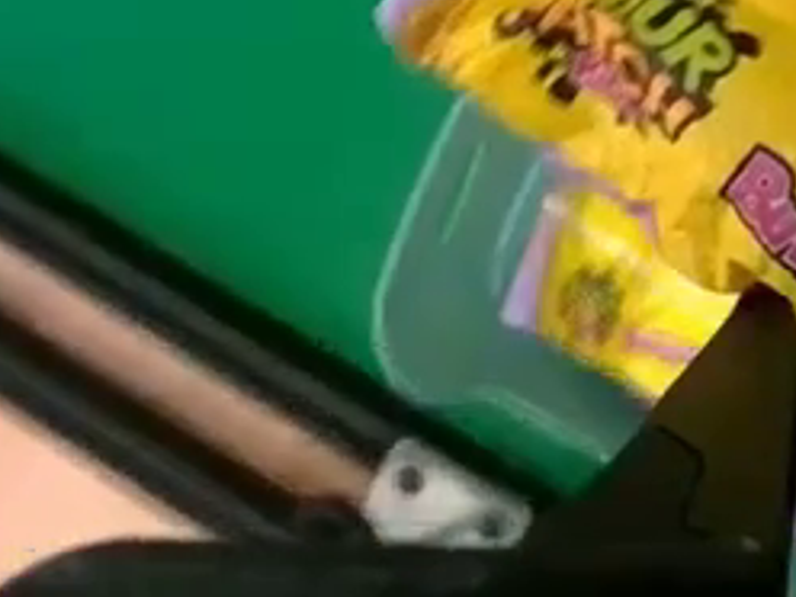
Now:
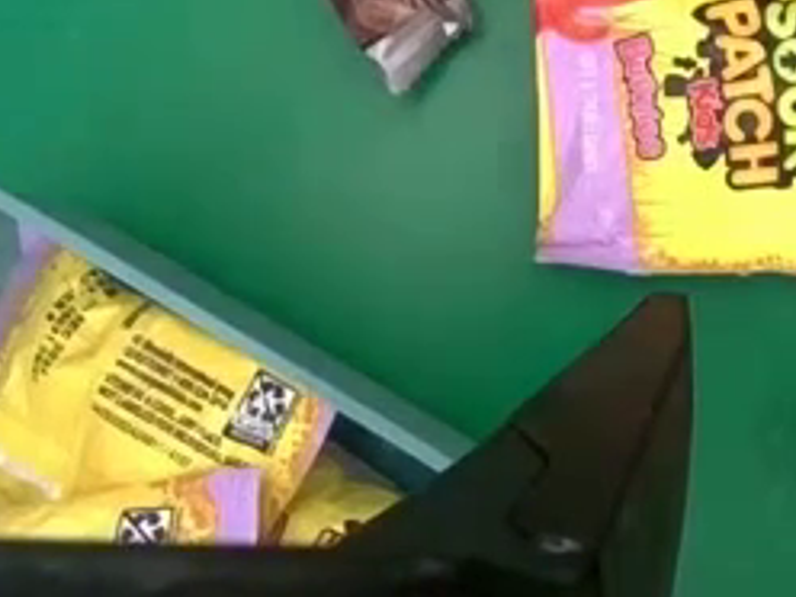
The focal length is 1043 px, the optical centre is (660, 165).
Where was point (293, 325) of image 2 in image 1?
hidden
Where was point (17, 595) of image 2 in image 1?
on the gripper
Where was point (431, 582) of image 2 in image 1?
on the gripper
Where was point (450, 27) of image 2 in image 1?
out of view
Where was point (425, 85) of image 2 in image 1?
out of view
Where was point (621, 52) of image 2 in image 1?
out of view
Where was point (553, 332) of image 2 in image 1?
out of view
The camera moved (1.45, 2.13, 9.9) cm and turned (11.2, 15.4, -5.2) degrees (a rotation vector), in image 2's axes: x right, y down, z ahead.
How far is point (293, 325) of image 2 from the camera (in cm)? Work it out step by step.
Same point in image 1: hidden, so can't triangulate
Estimated depth: about 21.0 cm
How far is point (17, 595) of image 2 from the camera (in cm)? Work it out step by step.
Same point in image 1: it moves with the camera, so can't triangulate
Estimated depth: about 3.6 cm
